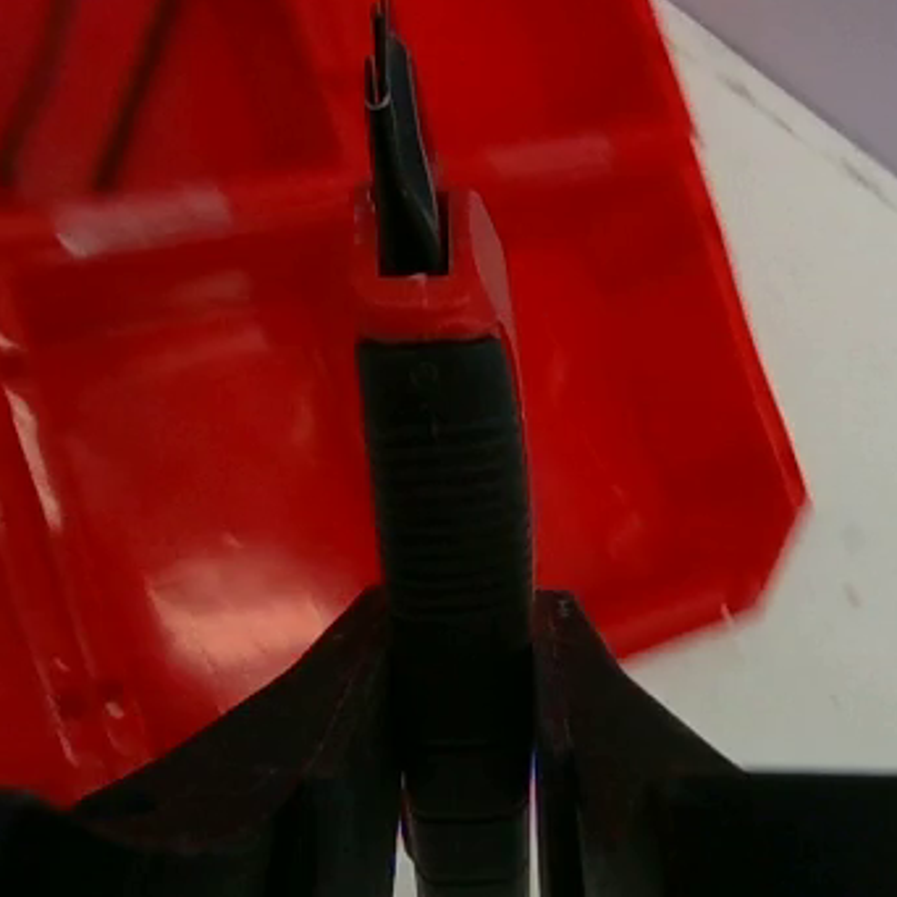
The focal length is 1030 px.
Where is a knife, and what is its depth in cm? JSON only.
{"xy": [444, 512], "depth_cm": 11.2}
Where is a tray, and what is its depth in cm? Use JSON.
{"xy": [685, 355], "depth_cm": 38.1}
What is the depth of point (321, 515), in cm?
36.5
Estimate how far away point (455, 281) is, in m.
0.103
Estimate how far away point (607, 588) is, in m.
0.392
